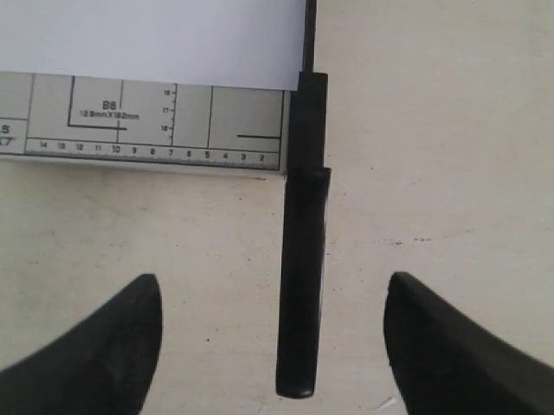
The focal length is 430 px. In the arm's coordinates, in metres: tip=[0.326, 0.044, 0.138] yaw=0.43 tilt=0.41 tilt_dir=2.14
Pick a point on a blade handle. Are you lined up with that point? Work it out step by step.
Blade handle: pixel (303, 286)
Spot straight below the gripper: (279, 270)
Gap right in the picture ≈ 0.010 m
Gap up in the picture ≈ -0.006 m
Picture right, in the arm's axes = (cos(yaw), sin(yaw)) = (cos(0.43), sin(0.43)) = (0.909, 0.417)
Picture up, in the arm's axes = (-sin(yaw), cos(yaw)) = (-0.417, 0.909)
Move = gap right * picture right + gap up * picture up = 0.010 * (0.909, 0.417) + (-0.006) * (-0.417, 0.909) = (0.012, -0.001) m
Target = tip + move = (0.326, 0.044) + (0.012, -0.001) = (0.338, 0.043) m
Length of the move = sqrt(0.012^2 + (-0.001)^2) = 0.012 m
Lined up (within 0.02 m)? 0.012 < 0.02, so yes
